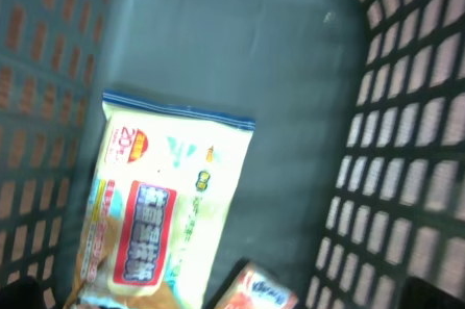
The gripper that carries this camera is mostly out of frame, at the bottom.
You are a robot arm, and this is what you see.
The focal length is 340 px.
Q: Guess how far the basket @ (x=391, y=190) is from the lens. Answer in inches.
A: Approximately 8.7 inches.
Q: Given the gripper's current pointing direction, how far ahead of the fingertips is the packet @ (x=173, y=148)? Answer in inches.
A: Approximately 8.1 inches.
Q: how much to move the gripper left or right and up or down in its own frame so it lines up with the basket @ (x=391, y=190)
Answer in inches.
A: Right: 4.6 inches / down: 1.4 inches.
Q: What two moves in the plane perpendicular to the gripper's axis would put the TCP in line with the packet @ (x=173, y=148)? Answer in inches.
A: Left: 1.4 inches / down: 1.4 inches.
